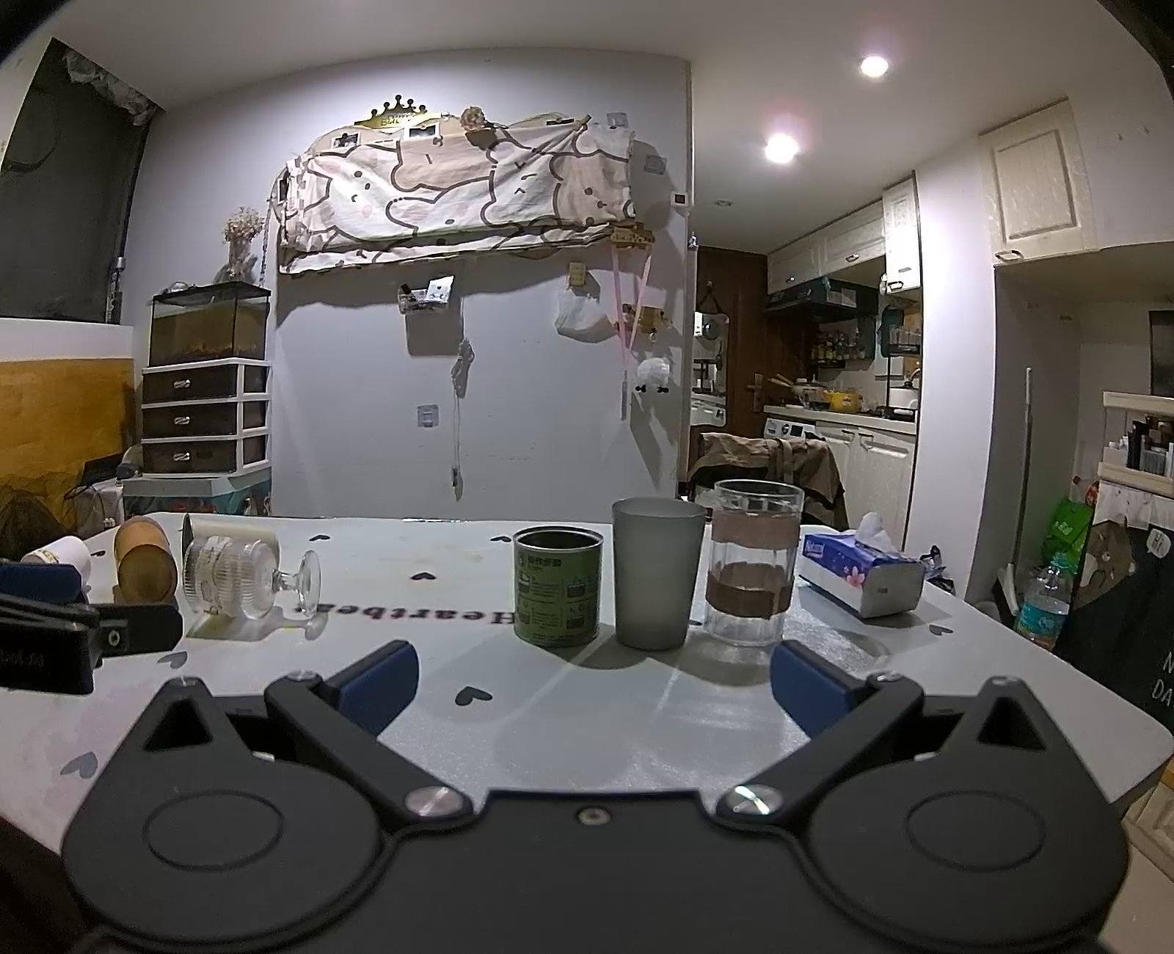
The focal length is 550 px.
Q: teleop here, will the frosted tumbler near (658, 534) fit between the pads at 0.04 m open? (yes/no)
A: no
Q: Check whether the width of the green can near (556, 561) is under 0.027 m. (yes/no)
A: no
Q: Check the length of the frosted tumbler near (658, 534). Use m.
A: roughly 0.123 m
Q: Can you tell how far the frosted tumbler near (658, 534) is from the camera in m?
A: roughly 0.398 m
